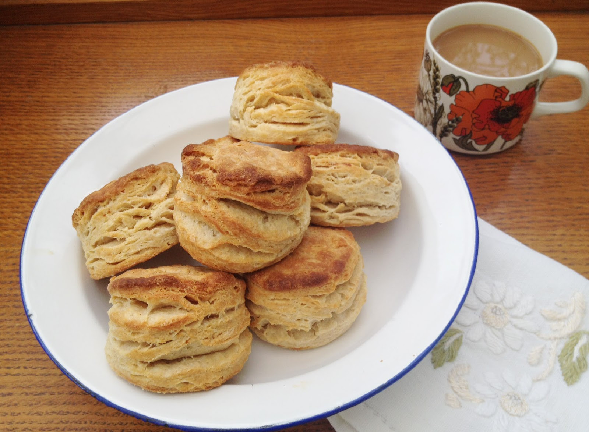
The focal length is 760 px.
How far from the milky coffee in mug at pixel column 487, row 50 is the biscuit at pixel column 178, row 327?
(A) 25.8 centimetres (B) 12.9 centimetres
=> (A)
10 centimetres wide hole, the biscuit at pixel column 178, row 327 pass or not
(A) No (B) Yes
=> (B)
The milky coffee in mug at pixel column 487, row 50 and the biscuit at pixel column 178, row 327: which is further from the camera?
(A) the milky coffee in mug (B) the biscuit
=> (A)
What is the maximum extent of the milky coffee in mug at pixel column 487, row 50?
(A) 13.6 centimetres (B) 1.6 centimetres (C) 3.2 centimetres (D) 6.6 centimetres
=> (D)
